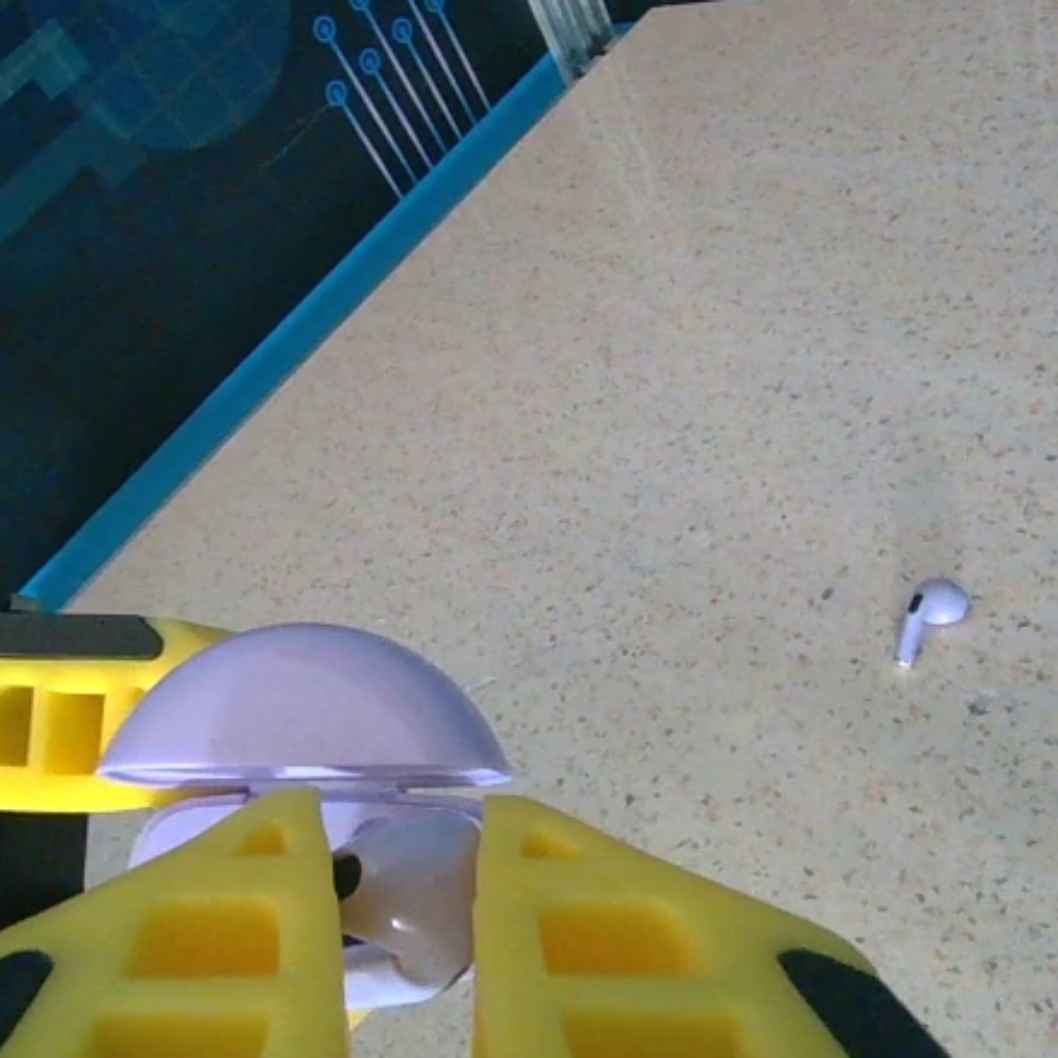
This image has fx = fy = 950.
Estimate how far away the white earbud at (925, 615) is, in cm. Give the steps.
Physical size: about 2.9 cm
Endpoints: (894, 644), (958, 586)
Size in the image = sqrt((958 - 894)^2 + (644 - 586)^2) = 86 px
Depth = focal length * physical size / size in the image = 950 * 2.9 / 86 = 32.0 cm
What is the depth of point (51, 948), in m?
0.064
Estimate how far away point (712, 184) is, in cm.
54.4
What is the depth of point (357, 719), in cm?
9.8
